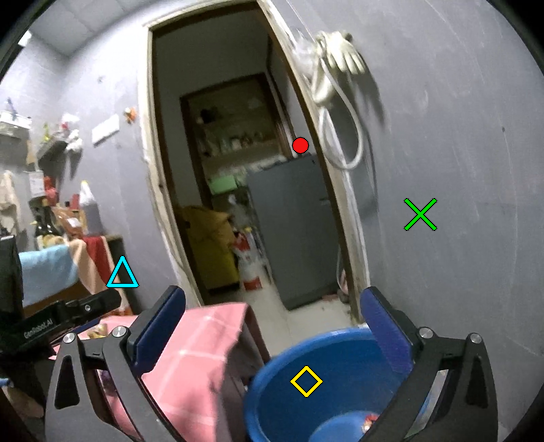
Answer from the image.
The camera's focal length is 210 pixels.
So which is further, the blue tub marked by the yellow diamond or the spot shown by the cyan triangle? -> The farther one is the spot shown by the cyan triangle.
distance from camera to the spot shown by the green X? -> The camera is 0.508 m from the spot shown by the green X.
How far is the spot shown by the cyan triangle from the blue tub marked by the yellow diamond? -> Roughly 0.839 m.
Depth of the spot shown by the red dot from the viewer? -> Maybe 1.723 m.
